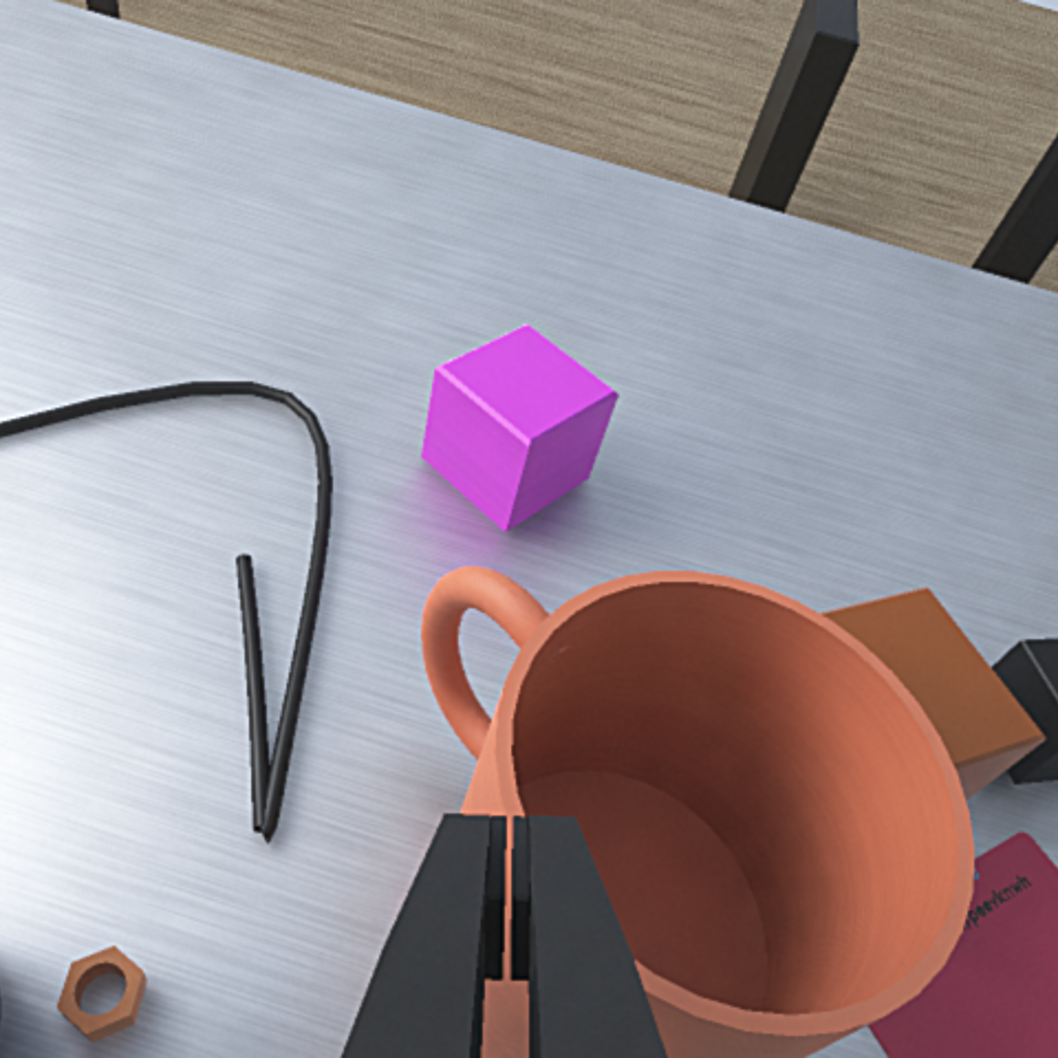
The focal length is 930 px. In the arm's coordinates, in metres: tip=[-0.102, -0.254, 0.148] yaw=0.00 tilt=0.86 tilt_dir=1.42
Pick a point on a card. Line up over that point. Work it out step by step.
Card: at (1026, 973)
Spot straight below the gripper: (421, 1036)
Gap right in the picture: about 0.165 m
Gap up in the picture: about 0.027 m
Picture right, in the arm's axes = (cos(yaw), sin(yaw)) = (cos(0.00), sin(0.00)) = (1.000, 0.000)
Picture up, in the arm's axes = (-sin(yaw), cos(yaw)) = (0.000, 1.000)
Move = gap right * picture right + gap up * picture up = 0.165 * (1.000, 0.000) + 0.027 * (0.000, 1.000) = (0.165, 0.027) m
Target = tip + move = (-0.102, -0.254) + (0.165, 0.027) = (0.063, -0.227) m
Length of the move = sqrt(0.165^2 + 0.027^2) = 0.167 m
Already lined up (within 0.02 m)? 0.167 >= 0.02, so no
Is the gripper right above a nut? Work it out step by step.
Nut: at (84, 977)
Spot straight below the gripper: (421, 1036)
Gap right in the picture: about -0.078 m
Gap up in the picture: about 0.006 m
Picture right, in the arm's axes = (cos(yaw), sin(yaw)) = (cos(0.00), sin(0.00)) = (1.000, 0.000)
Picture up, in the arm's axes = (-sin(yaw), cos(yaw)) = (0.000, 1.000)
Move = gap right * picture right + gap up * picture up = -0.078 * (1.000, 0.000) + 0.006 * (0.000, 1.000) = (-0.078, 0.006) m
Target = tip + move = (-0.102, -0.254) + (-0.078, 0.006) = (-0.180, -0.248) m
Length of the move = sqrt((-0.078)^2 + 0.006^2) = 0.078 m
Lined up (within 0.02 m)? 0.078 >= 0.02, so no
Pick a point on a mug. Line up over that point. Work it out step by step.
Mug: at (719, 801)
Spot straight below the gripper: (421, 1036)
Gap right in the picture: about 0.075 m
Gap up in the picture: about 0.060 m
Picture right, in the arm's axes = (cos(yaw), sin(yaw)) = (cos(0.00), sin(0.00)) = (1.000, 0.000)
Picture up, in the arm's axes = (-sin(yaw), cos(yaw)) = (0.000, 1.000)
Move = gap right * picture right + gap up * picture up = 0.075 * (1.000, 0.000) + 0.060 * (0.000, 1.000) = (0.075, 0.060) m
Target = tip + move = (-0.102, -0.254) + (0.075, 0.060) = (-0.027, -0.194) m
Length of the move = sqrt(0.075^2 + 0.060^2) = 0.096 m
Already lined up (within 0.02 m)? 0.096 >= 0.02, so no
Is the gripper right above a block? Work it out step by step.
Block: at (516, 424)
Spot straight below the gripper: (421, 1036)
Gap right in the picture: about 0.012 m
Gap up in the picture: about 0.168 m
Picture right, in the arm's axes = (cos(yaw), sin(yaw)) = (cos(0.00), sin(0.00)) = (1.000, 0.000)
Picture up, in the arm's axes = (-sin(yaw), cos(yaw)) = (0.000, 1.000)
Move = gap right * picture right + gap up * picture up = 0.012 * (1.000, 0.000) + 0.168 * (0.000, 1.000) = (0.012, 0.168) m
Target = tip + move = (-0.102, -0.254) + (0.012, 0.168) = (-0.090, -0.086) m
Length of the move = sqrt(0.012^2 + 0.168^2) = 0.168 m
Lined up (within 0.02 m)? 0.168 >= 0.02, so no
